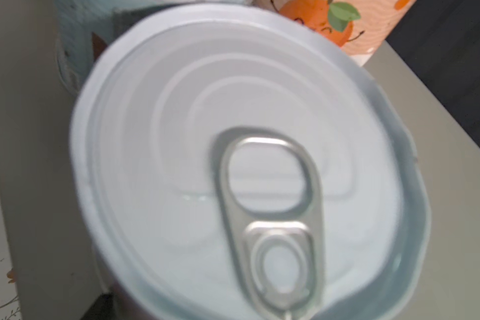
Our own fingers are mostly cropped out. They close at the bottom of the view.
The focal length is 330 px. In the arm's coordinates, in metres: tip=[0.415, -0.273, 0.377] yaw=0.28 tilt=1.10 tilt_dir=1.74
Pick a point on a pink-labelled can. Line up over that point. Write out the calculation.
Pink-labelled can: at (245, 185)
Where the gripper would land: (209, 315)
Gap right in the picture ≈ -0.002 m
Gap up in the picture ≈ 0.015 m
Picture right, in the arm's axes = (cos(yaw), sin(yaw)) = (cos(0.28), sin(0.28)) = (0.961, 0.276)
Picture up, in the arm's axes = (-sin(yaw), cos(yaw)) = (-0.276, 0.961)
Move = gap right · picture right + gap up · picture up = -0.002 · (0.961, 0.276) + 0.015 · (-0.276, 0.961) = (-0.006, 0.014) m
Target = tip + move = (0.415, -0.273) + (-0.006, 0.014) = (0.409, -0.259) m
Distance to move = √((-0.006)² + 0.014²) = 0.015 m
Lined up before the move (within 0.02 m)? 0.015 < 0.02, so yes
